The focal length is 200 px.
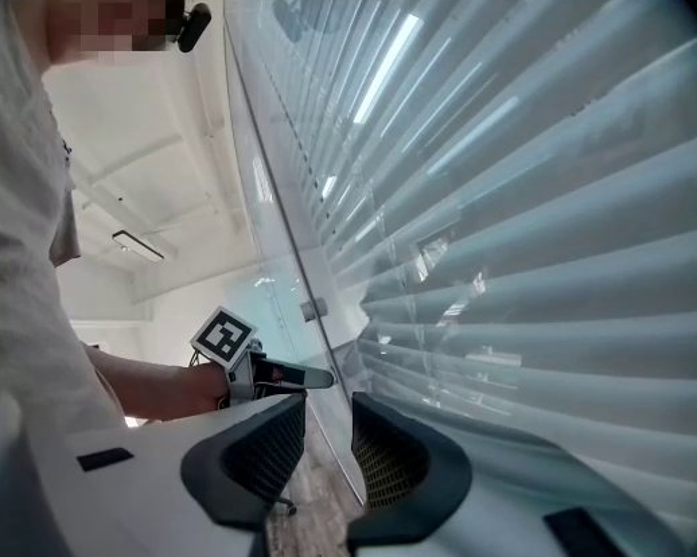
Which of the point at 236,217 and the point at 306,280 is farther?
the point at 236,217

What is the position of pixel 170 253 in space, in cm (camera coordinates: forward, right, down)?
(362.2, -399.3, -65.0)

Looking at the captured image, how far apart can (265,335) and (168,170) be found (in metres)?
3.574

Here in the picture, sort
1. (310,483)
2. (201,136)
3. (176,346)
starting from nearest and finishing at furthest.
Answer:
(310,483) < (201,136) < (176,346)

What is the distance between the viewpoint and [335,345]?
279mm

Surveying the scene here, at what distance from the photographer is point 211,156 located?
2.293m

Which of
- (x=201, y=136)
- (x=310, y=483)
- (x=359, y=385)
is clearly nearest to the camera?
(x=359, y=385)

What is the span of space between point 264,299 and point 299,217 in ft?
14.711

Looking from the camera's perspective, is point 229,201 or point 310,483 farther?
point 229,201

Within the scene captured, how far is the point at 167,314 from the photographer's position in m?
3.487

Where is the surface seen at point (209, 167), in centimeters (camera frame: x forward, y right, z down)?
(233.4, -192.1, -162.4)

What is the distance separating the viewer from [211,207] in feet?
10.636

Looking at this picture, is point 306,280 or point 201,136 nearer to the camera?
point 306,280

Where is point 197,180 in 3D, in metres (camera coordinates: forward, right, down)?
(2.561, -2.324, -1.593)

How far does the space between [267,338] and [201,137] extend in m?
3.823

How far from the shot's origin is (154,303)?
342.5cm

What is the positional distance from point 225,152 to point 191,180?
28.50 inches

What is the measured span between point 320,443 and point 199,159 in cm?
365.4

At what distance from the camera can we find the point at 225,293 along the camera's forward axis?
4072 millimetres

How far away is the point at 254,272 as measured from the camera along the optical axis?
4.446m

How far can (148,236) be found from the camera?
2.789 metres

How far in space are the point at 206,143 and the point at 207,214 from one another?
1.532 meters

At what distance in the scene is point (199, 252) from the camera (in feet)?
13.450
